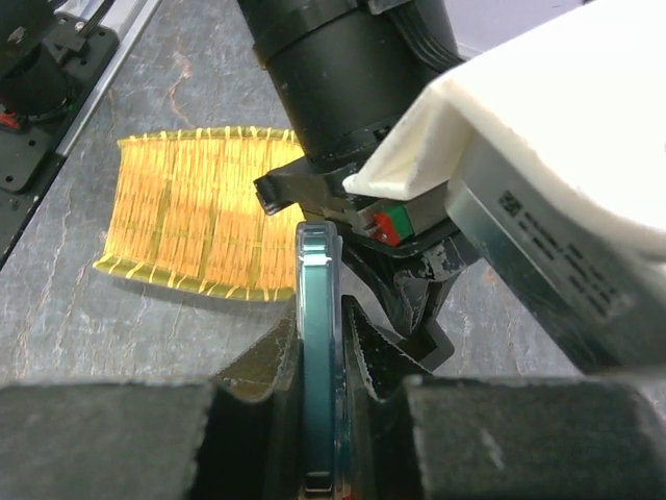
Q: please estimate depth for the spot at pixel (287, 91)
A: I'd say 121 mm.
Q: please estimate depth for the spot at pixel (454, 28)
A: I'd say 533 mm.
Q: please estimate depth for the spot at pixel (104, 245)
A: I'd say 374 mm.
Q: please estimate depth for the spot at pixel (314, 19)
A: I'd say 103 mm.
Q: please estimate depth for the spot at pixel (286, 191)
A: I'd say 143 mm.
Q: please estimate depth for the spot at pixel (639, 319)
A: I'd say 48 mm.
